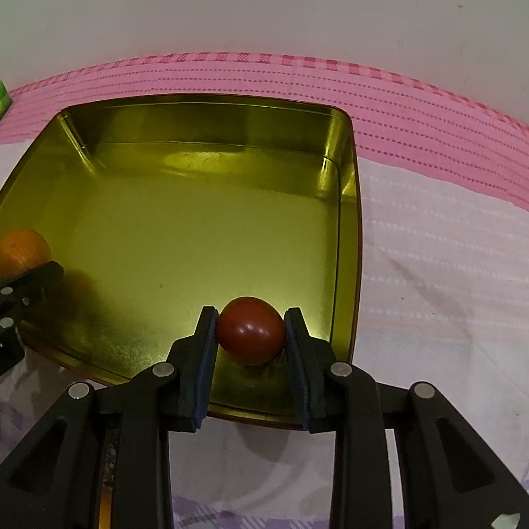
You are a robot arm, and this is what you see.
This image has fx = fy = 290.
In image terms, the vertical direction the dark red tomato @ [252, 334] must move to reach the mandarin is up.
In the frame, the mandarin relative to the dark red tomato @ [252, 334] is on the left.
